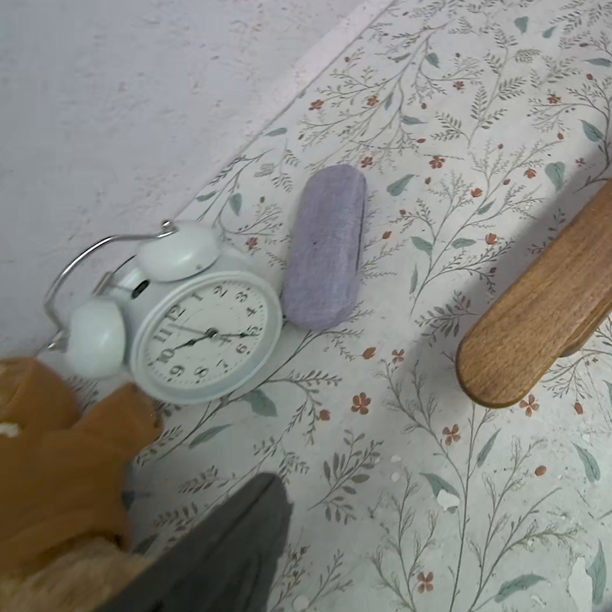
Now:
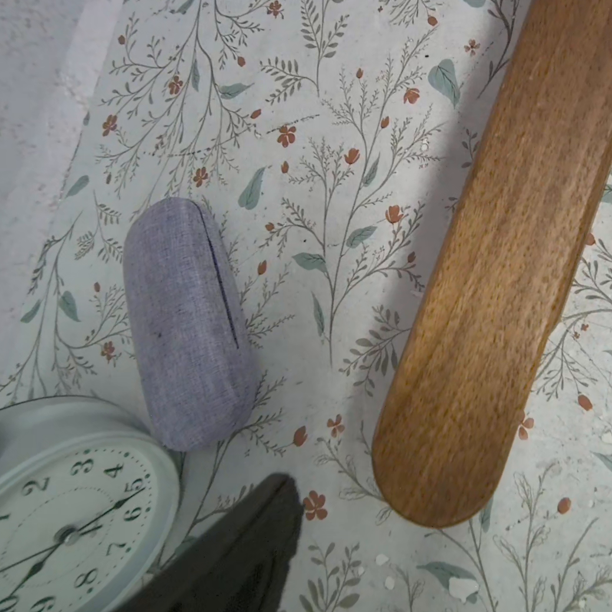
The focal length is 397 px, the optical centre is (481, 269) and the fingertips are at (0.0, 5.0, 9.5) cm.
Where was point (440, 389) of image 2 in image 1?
[513, 326]
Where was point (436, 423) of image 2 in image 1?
[503, 344]
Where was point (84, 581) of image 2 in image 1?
[199, 373]
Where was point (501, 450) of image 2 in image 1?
[534, 376]
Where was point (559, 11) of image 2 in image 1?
out of view
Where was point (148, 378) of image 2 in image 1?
[294, 266]
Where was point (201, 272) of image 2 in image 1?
[354, 218]
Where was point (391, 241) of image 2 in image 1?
[483, 255]
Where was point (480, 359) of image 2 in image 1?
[541, 320]
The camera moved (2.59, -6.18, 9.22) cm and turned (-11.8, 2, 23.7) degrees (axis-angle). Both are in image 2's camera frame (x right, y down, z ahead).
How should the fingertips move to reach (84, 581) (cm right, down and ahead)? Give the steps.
Same point in image 1: (199, 373)
Lens distortion: small
Corrected for the turn = (199, 373) rotated by (11.8, -2, -23.7) degrees = (243, 395)
Parallax in y = 395 − 581 = -186 px
Pixels from centre = 395 − 269 = 126 px
Depth = (focal length × move down − pixels from centre × move ahead) ÷ parallax = (397 × (-6.18) − 126 × 9.22) ÷ (-186) = (-2453.46 − 1161.72) ÷ (-186) = -3615.18 ÷ (-186) = 19.4 cm
Right of the camera ≈ -19.5 cm
Down from the camera ≈ 14.4 cm
Offset = (right, down, depth) − fingertips = (-19.5, 14.4, 19.4) − (0.0, 5.0, 9.5) = (-19.5, 9.4, 9.9) cm
If I closed now, would that point be between the fingertips? no
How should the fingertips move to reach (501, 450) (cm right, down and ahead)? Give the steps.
Same point in image 1: (534, 376)
Lens distortion: small
Corrected for the turn = (534, 376) rotated by (11.8, -2, -23.7) degrees = (540, 267)
Parallax in y = 267 − 450 = -183 px
Pixels from centre = 267 − 269 = -2 px
Depth = (focal length × move down − pixels from centre × move ahead) ÷ parallax = (397 × (-6.18) − (-2) × 9.22) ÷ (-183) = (-2453.46 − (-18.44)) ÷ (-183) = -2435.02 ÷ (-183) = 13.3 cm
Right of the camera ≈ 0.7 cm
Down from the camera ≈ 5.7 cm
Offset = (right, down, depth) − fingertips = (0.7, 5.7, 13.3) − (0.0, 5.0, 9.5) = (0.7, 0.7, 3.8) cm
If I closed now, would that point be between the fingertips? no
